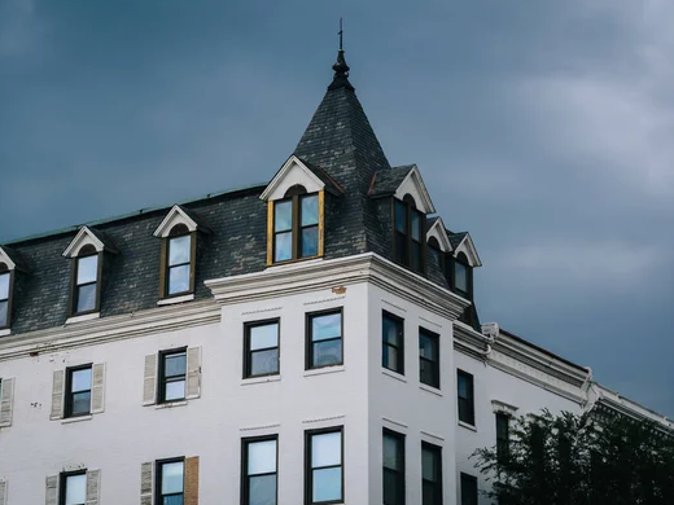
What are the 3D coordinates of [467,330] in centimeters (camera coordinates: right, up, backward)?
(438, -264, -5130)

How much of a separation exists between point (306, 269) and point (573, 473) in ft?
34.5

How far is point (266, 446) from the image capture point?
151 ft

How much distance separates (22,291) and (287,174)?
11.9 metres

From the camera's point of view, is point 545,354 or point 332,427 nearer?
point 332,427

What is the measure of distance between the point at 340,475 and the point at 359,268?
6157mm

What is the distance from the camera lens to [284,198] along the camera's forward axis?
47.7 meters

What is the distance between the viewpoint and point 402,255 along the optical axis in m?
48.0

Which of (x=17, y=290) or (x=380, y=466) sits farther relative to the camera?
(x=17, y=290)

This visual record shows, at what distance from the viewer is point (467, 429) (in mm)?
50979

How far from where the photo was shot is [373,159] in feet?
164

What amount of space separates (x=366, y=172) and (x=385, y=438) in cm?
892

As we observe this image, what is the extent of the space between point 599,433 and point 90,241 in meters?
18.2

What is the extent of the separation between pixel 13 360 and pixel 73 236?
5010 millimetres

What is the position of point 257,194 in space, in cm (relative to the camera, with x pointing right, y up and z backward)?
(-265, 192, -5067)

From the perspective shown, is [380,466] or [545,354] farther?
[545,354]

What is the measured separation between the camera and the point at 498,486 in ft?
160

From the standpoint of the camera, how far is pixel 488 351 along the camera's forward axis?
52.6 metres

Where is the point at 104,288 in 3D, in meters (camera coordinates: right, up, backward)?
(-7.87, -1.21, -51.58)

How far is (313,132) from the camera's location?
50853 mm

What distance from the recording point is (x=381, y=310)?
46025 mm
